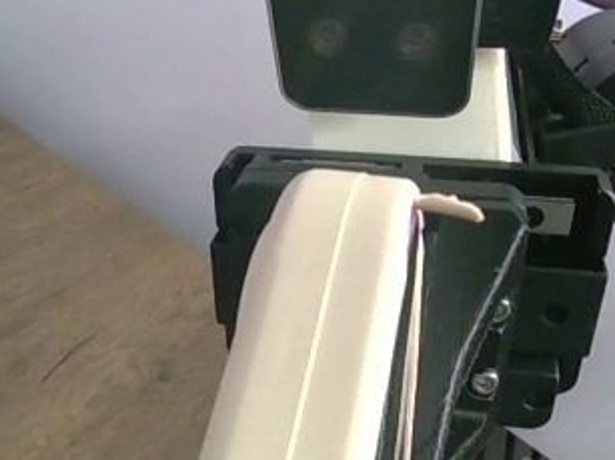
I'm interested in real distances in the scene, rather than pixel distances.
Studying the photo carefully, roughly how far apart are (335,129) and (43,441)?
33.2cm

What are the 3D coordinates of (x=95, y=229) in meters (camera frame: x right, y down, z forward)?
(-0.174, 0.000, 0.651)

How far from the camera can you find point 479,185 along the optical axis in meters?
0.193

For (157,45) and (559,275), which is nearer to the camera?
(559,275)

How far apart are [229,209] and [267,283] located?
13.6 centimetres

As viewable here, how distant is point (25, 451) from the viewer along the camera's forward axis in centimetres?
43.7

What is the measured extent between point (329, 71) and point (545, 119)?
98 mm

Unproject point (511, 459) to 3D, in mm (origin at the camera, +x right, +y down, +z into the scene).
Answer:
(187, 209, 695)

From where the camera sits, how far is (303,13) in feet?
0.555

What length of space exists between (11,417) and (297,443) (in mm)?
443

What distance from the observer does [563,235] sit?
7.88 inches

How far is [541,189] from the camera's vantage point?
0.198 m

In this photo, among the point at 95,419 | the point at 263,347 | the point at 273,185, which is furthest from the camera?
the point at 95,419

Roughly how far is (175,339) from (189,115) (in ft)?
0.753

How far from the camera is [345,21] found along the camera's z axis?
16.9cm

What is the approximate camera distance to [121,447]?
18.71 inches

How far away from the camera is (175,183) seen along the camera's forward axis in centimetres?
74.7

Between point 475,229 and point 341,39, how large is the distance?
50 mm

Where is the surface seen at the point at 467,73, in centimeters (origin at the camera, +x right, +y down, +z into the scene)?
(3.5, -3.4, 17.5)

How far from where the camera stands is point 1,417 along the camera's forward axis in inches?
17.64

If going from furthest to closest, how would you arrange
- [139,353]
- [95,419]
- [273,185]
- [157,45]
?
[157,45]
[139,353]
[95,419]
[273,185]

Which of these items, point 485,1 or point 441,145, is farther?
point 441,145
